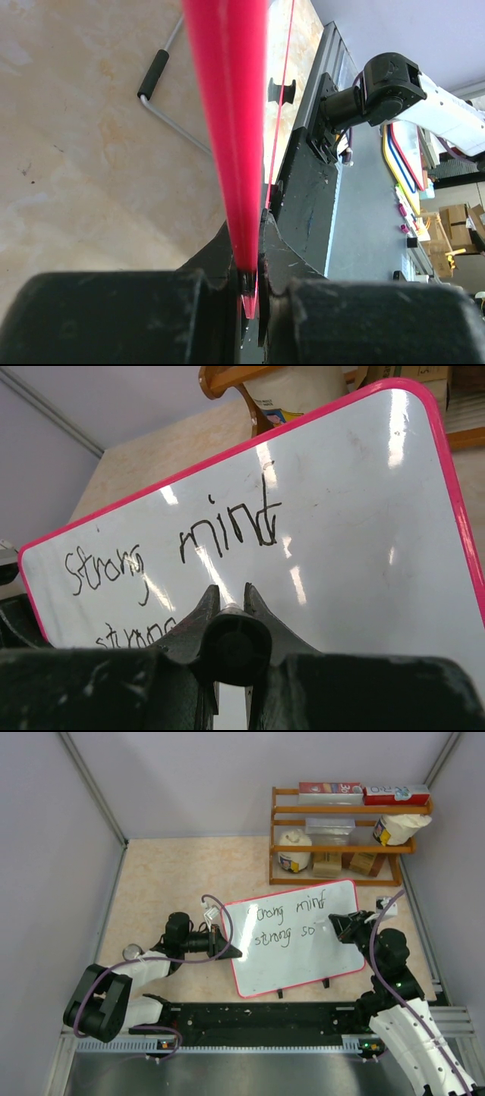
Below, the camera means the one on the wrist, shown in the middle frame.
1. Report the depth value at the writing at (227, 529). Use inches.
Approx. 8.9 in.
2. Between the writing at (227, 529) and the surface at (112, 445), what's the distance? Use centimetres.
Approx. 86.0 cm.
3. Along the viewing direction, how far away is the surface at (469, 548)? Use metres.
Approx. 0.164 m.
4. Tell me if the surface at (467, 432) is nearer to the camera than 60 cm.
Yes.
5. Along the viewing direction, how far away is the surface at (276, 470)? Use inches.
Approx. 7.9 in.
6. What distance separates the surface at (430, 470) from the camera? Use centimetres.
Approx. 16.7 cm.
